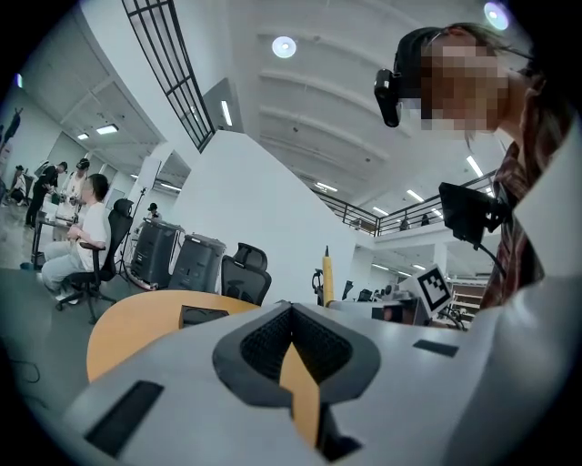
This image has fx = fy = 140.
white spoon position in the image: white spoon not found
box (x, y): (202, 315)
